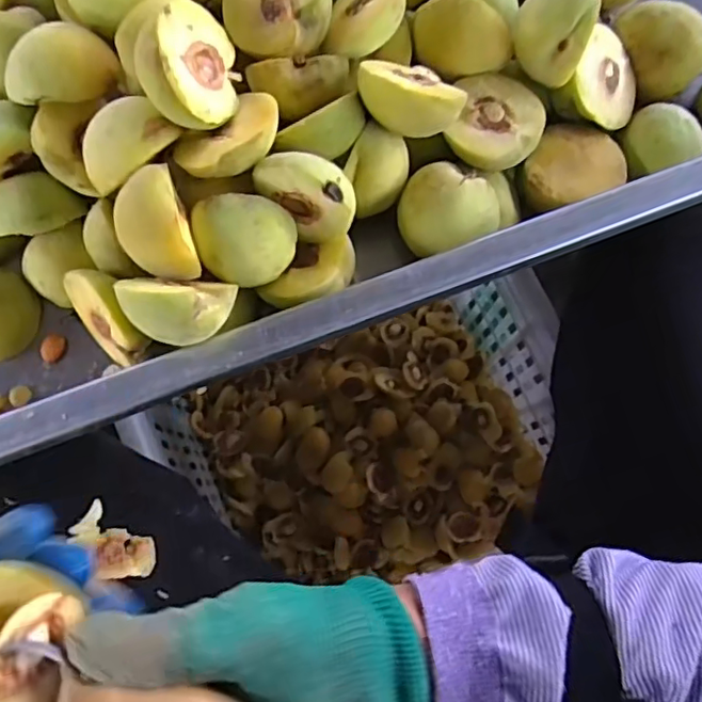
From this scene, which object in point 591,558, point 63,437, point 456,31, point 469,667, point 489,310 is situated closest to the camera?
point 469,667

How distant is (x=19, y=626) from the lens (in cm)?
20.3

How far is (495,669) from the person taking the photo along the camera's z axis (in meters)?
0.245

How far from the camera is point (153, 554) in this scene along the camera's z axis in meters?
0.362

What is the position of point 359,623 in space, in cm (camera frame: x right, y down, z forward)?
(0.3, 10.0, 23.3)

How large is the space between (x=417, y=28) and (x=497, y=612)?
1.048 ft

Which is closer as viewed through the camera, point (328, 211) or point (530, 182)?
point (328, 211)

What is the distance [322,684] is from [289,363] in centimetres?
49.6

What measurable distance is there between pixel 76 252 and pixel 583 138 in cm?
31.1

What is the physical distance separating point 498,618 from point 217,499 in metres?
0.443

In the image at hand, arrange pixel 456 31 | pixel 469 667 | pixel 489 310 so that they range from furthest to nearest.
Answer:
pixel 489 310
pixel 456 31
pixel 469 667

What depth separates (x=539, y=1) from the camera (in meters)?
0.350

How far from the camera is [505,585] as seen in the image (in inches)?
10.38

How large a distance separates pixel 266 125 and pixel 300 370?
1.320ft

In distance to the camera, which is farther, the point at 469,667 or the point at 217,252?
the point at 217,252

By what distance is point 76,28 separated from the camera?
1.089ft

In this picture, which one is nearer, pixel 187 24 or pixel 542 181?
pixel 187 24

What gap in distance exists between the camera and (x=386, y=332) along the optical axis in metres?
0.680

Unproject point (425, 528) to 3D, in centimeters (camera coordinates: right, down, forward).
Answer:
(7.5, 18.0, 63.9)

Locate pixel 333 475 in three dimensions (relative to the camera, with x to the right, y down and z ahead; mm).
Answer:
(-18, 125, 633)

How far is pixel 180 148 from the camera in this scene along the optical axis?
1.082 feet

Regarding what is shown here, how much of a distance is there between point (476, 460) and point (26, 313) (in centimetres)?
44.3

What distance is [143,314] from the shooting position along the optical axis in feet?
1.007
